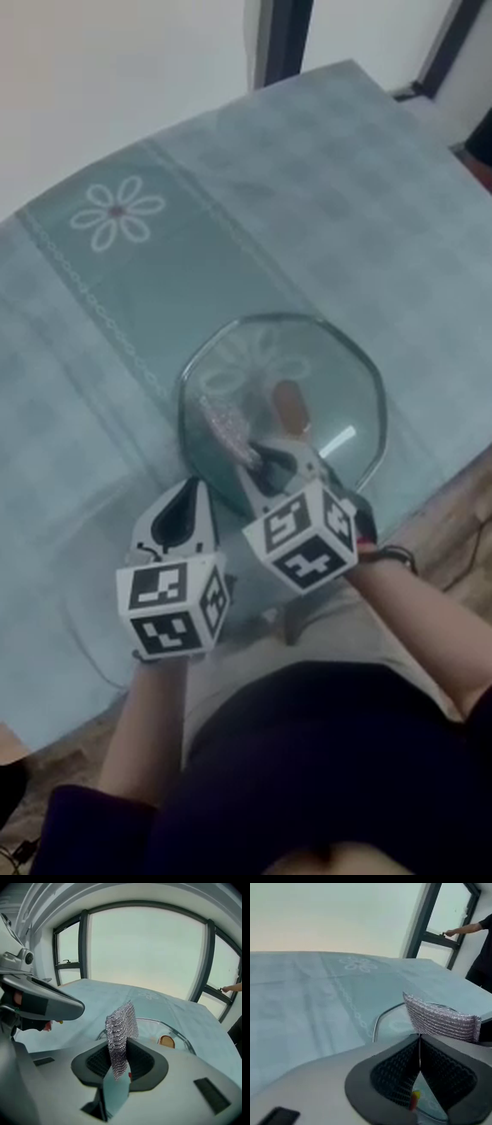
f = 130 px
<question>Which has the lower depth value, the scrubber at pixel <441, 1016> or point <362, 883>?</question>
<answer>The scrubber at pixel <441, 1016></answer>
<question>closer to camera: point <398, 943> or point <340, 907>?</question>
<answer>Point <340, 907></answer>
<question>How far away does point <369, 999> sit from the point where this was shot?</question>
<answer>Roughly 36.9 cm</answer>
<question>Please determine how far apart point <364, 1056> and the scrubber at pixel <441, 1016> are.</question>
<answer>Roughly 10.2 cm</answer>
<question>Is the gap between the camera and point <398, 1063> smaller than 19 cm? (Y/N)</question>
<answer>Y</answer>
